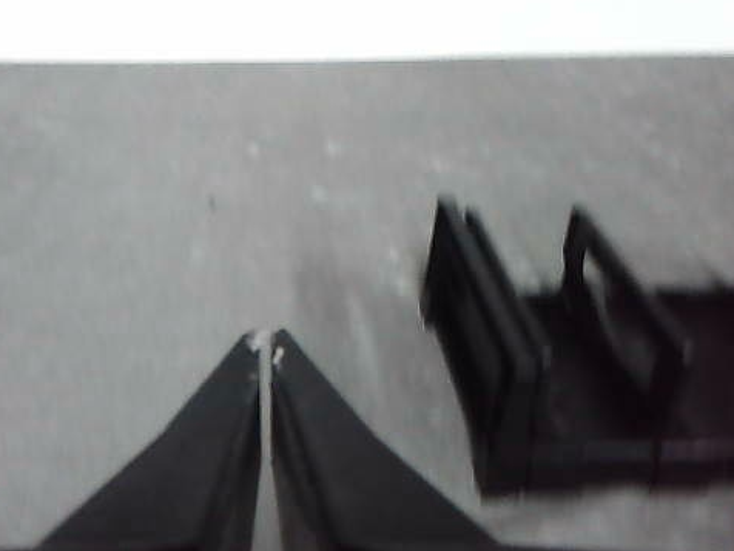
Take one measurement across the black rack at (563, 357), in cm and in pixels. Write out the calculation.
True span ≈ 12.5 cm
Opposite edges: (584, 212), (584, 488)
Span in the image = 488 - 212 = 276 px
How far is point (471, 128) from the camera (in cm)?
59.0
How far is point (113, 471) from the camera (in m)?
0.309
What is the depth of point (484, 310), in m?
0.288
